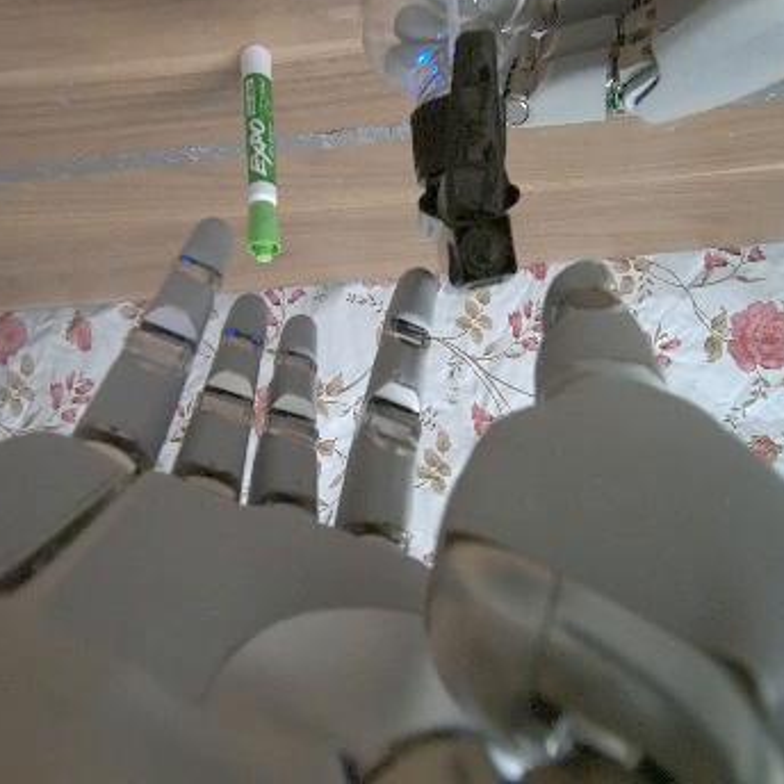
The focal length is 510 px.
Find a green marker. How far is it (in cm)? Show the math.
Position in the image: (260, 119)
Edges: (256, 46), (264, 262)
Apparent span = sqrt((264 - 256)**2 + (262 - 46)**2) = 216 px
Physical span ~ 12.2 cm
Distance = focal length * physical span / apparent span = 510 * 12.2 / 216 = 28.8 cm
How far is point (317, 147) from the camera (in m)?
0.39
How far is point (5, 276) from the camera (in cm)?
54.0
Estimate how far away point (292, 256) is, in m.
0.55
